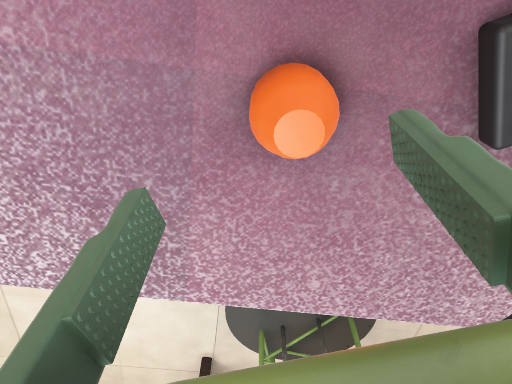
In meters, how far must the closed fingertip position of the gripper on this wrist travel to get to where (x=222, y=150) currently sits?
0.105

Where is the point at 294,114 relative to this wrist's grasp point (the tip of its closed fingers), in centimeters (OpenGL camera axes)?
(1.6, 3.3, -3.2)

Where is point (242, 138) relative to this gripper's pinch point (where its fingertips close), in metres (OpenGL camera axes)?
(-0.014, 0.030, -0.093)

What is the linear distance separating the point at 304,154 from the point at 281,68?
5.6 cm

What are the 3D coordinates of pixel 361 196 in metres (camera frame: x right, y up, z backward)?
(0.082, -0.004, -0.264)

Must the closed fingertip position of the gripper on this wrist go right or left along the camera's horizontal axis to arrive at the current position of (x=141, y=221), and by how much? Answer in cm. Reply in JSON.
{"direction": "left", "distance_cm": 5.1}

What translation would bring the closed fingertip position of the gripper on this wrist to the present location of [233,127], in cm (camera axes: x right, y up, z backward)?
(-2.0, 3.7, -8.9)

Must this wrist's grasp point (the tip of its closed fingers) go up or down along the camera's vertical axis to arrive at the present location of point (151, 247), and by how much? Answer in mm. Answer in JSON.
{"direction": "down", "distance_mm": 30}

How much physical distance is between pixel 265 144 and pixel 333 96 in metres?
0.048

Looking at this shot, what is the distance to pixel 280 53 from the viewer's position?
0.210m

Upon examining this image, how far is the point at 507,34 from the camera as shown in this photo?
0.611 feet

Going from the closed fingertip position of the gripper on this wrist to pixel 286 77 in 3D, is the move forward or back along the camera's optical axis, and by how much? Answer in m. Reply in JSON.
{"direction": "forward", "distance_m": 0.046}

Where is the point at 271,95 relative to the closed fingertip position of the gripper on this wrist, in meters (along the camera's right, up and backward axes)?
(0.004, 0.047, -0.044)

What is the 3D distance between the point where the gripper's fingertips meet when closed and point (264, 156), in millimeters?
102

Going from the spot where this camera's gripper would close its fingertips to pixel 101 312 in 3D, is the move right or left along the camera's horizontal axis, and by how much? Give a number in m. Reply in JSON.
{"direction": "left", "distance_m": 0.051}

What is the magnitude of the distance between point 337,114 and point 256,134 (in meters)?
0.050

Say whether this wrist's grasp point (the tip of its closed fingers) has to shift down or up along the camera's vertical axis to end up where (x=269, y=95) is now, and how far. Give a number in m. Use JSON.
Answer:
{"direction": "up", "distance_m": 0.047}

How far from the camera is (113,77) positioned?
0.714 ft

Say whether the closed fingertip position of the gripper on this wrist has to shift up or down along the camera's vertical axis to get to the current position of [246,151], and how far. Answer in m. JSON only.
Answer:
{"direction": "up", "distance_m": 0.022}

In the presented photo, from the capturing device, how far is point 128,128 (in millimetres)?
236
